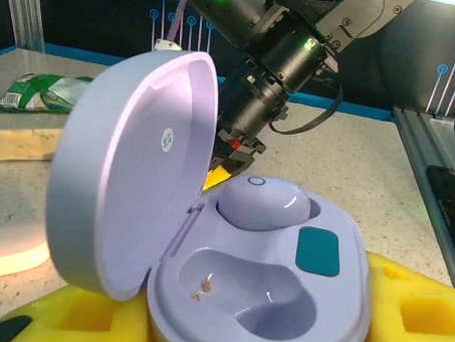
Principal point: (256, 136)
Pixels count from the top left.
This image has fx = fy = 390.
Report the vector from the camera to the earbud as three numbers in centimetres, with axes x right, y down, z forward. 0.0, 1.4, 8.6
